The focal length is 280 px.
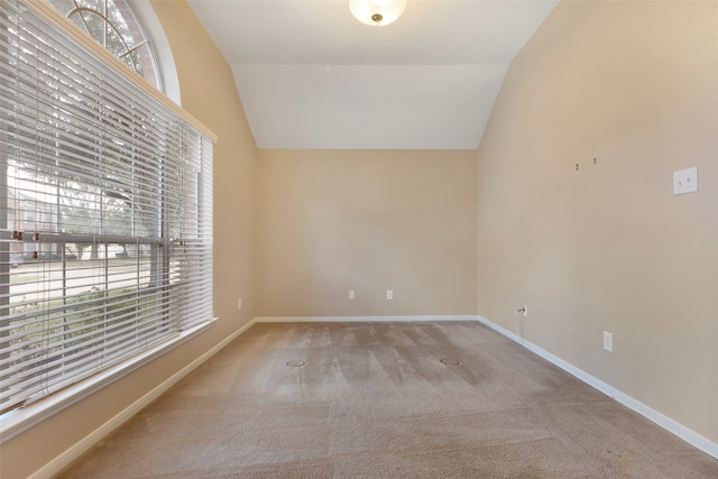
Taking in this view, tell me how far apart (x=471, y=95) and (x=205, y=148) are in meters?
2.91

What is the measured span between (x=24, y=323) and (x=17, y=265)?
9.5 inches

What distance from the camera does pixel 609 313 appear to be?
184cm

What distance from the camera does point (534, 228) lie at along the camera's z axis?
8.52ft

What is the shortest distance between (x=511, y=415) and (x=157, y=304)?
2.37 m

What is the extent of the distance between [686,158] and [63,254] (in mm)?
3116

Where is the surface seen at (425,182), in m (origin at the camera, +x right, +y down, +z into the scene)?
(0.92, -0.78, 3.78)

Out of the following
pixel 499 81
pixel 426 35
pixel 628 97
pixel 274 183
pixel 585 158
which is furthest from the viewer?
pixel 274 183

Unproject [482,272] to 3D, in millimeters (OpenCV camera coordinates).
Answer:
(1640, 431, 3648)

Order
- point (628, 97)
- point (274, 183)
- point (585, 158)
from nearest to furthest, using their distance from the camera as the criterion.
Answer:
1. point (628, 97)
2. point (585, 158)
3. point (274, 183)

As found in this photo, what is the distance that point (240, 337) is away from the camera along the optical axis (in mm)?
3041

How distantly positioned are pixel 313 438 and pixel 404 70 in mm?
3293

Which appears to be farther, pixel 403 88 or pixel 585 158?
pixel 403 88

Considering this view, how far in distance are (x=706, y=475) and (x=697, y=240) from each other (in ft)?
3.46

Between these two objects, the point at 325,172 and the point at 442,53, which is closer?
the point at 442,53

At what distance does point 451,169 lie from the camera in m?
3.79

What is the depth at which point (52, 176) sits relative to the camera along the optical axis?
124cm

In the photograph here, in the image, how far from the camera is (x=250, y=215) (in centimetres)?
351

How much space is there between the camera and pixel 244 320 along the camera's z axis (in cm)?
325

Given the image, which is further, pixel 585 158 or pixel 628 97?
pixel 585 158

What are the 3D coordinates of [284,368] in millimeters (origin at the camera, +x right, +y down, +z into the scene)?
(-615, 1063, 2271)

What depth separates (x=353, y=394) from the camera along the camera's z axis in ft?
6.10

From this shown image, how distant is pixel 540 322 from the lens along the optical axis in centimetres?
252
